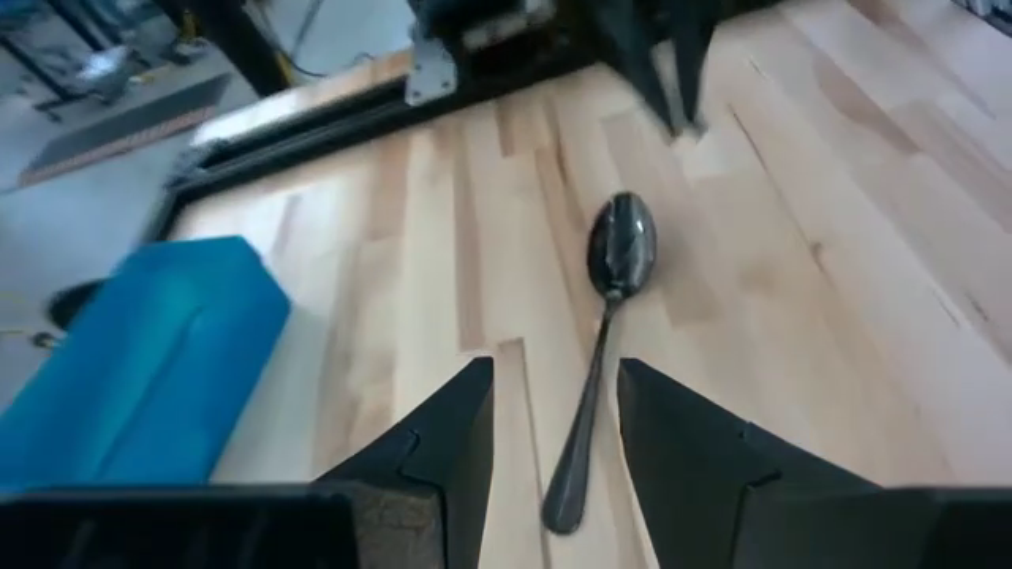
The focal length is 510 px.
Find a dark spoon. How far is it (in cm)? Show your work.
Position in the image: (601, 340)
Edge pixels: (572, 532), (632, 194)
Apparent size = sqrt((632 - 572)**2 + (532 - 194)**2) = 343 px
Physical size ~ 19.6 cm
Depth = focal length * physical size / apparent size = 510 * 19.6 / 343 = 29.1 cm
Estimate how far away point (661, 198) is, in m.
0.35
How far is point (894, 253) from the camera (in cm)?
27.8
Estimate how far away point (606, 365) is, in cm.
29.1
